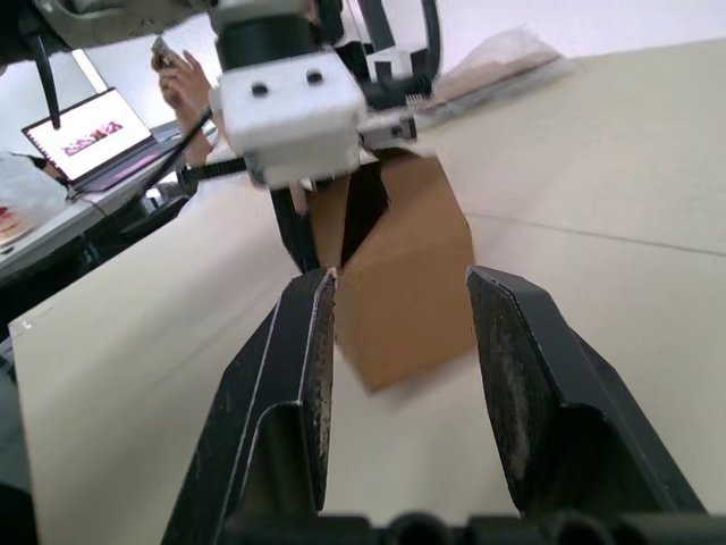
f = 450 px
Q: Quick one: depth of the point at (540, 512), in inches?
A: 2.7 inches.
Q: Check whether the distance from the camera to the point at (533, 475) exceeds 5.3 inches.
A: No.
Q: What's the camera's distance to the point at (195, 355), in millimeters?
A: 369 millimeters.
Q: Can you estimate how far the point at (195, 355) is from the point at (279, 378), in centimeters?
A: 33.8 centimeters.
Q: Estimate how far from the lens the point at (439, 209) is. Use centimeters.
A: 19.0 centimeters.
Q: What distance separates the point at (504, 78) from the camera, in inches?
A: 23.5 inches.
